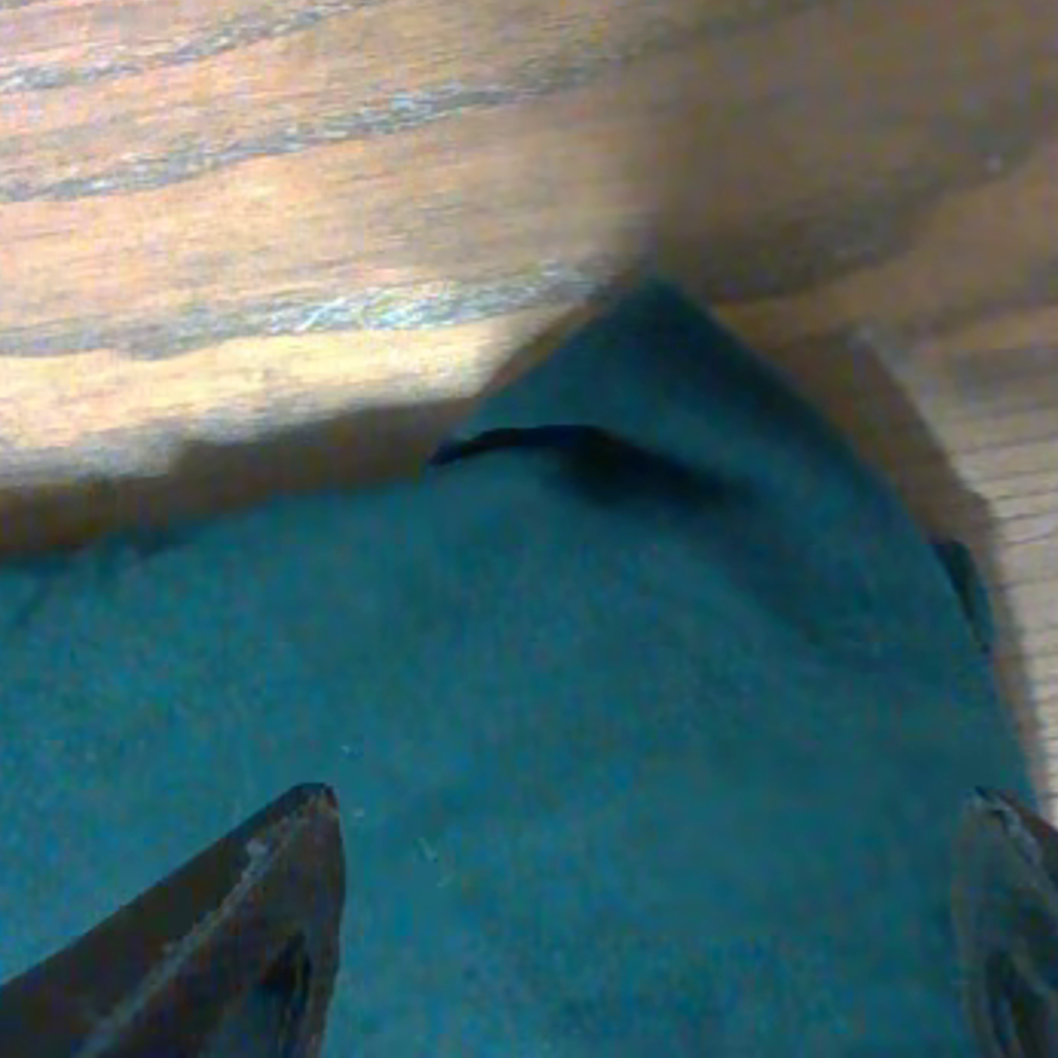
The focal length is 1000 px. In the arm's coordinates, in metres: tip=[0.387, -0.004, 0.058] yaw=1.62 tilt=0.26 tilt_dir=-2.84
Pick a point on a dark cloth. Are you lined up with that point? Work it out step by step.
Dark cloth: pixel (613, 646)
Spot straight below the gripper: (676, 658)
Error right in the picture ≈ -0.010 m
Error up in the picture ≈ 0.001 m
Picture right, in the arm's axes = (cos(yaw), sin(yaw)) = (cos(1.62), sin(1.62)) = (-0.049, 0.999)
Picture up, in the arm's axes = (-sin(yaw), cos(yaw)) = (-0.999, -0.049)
Move = error right · picture right + error up · picture up = -0.010 · (-0.049, 0.999) + 0.001 · (-0.999, -0.049) = (-0.001, -0.010) m
Goal = tip + move = (0.387, -0.004) + (-0.001, -0.010) = (0.386, -0.014) m
Length of the move = √((-0.001)² + (-0.010)²) = 0.010 m
Lined up (within 0.02 m)? 0.010 < 0.02, so yes
